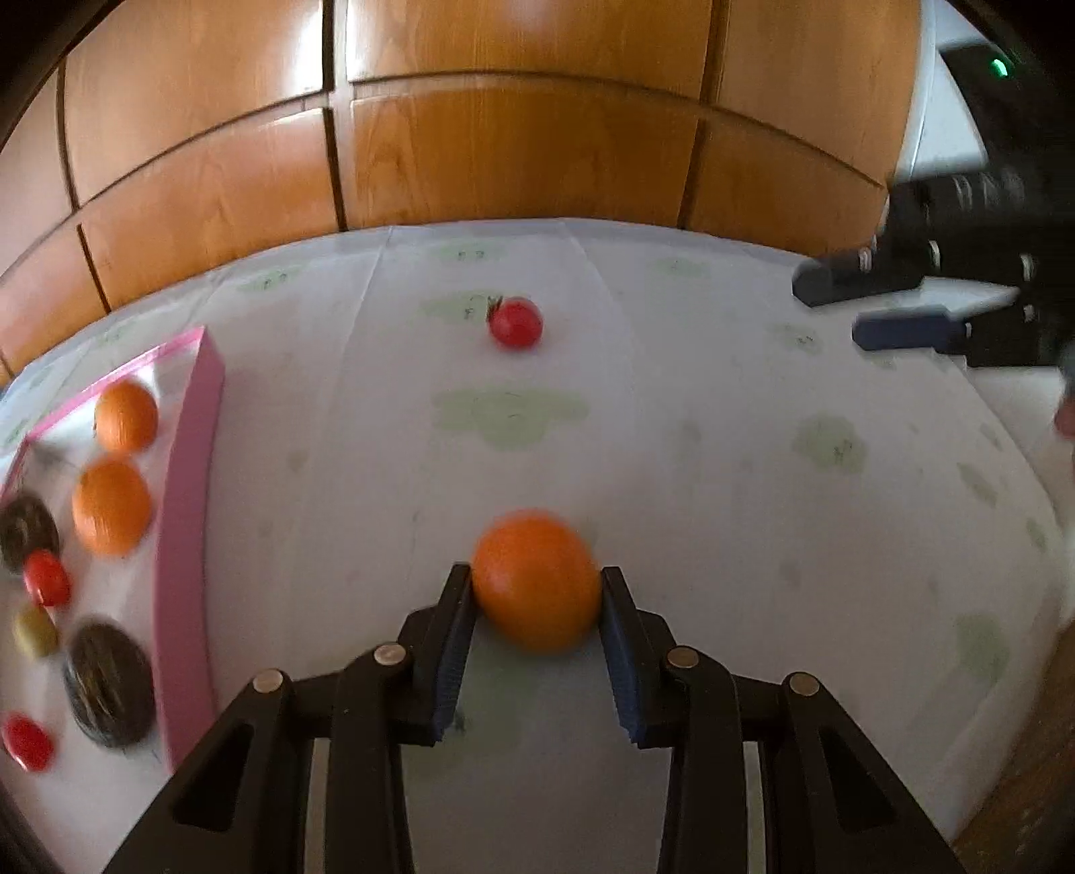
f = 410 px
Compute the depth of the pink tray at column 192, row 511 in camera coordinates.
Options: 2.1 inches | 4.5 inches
4.5 inches
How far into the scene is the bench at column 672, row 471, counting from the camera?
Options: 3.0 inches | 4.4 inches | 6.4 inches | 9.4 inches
6.4 inches
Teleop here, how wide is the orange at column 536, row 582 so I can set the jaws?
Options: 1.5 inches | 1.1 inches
1.5 inches
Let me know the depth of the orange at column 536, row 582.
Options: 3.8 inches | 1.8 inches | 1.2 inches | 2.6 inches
3.8 inches
